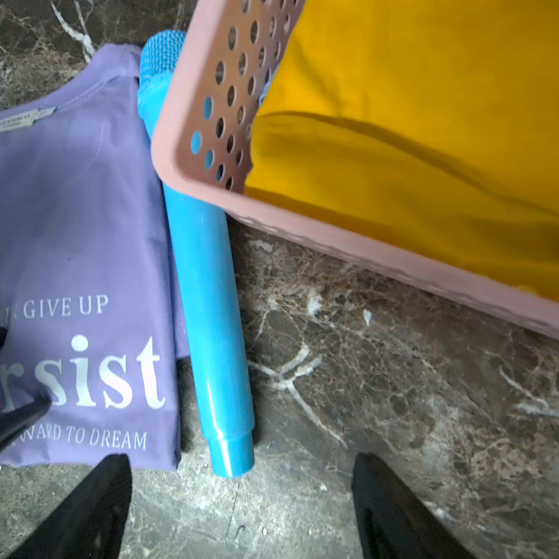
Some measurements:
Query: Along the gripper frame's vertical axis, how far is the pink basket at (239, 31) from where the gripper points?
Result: 11.9 centimeters up
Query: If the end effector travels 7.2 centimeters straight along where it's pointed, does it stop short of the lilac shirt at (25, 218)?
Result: yes
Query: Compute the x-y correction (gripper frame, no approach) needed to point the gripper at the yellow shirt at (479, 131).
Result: 11.0 centimeters to the right and 8.4 centimeters up
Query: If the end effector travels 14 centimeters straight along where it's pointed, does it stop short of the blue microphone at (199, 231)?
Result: no
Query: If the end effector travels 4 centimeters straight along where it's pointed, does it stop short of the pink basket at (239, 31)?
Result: yes
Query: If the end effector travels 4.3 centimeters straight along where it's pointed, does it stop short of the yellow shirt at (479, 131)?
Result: yes
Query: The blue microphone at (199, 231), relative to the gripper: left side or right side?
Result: left
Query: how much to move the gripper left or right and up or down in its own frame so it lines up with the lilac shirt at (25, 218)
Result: 15.6 centimeters to the left and 2.8 centimeters up
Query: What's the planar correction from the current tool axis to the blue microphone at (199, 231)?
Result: 2.1 centimeters to the left and 3.7 centimeters up
